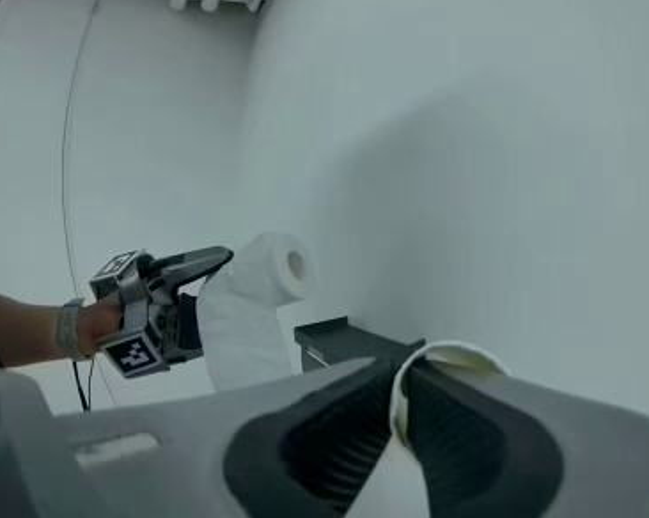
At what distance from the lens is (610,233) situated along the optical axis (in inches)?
5.15

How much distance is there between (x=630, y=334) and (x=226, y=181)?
58.38 inches

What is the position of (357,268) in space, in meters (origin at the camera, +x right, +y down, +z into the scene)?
(0.052, 0.016, 0.432)

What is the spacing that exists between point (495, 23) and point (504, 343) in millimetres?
357

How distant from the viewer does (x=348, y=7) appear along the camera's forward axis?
18.40 inches

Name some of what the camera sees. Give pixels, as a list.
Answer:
- slim off-white spent roll tube [444, 364]

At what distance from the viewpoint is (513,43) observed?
18.0 centimetres

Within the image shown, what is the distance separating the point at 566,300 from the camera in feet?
0.543

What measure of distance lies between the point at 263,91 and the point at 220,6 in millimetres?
999

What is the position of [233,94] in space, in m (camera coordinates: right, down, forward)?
(-0.541, -0.876, 1.333)

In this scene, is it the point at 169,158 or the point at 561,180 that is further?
the point at 169,158

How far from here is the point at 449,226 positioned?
273 millimetres

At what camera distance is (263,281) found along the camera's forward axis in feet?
1.009

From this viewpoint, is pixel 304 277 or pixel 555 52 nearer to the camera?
pixel 555 52

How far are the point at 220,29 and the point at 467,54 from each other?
171.7cm

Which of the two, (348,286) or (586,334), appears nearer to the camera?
(586,334)

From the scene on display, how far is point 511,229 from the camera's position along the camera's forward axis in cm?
20.9

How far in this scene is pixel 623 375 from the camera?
0.396ft
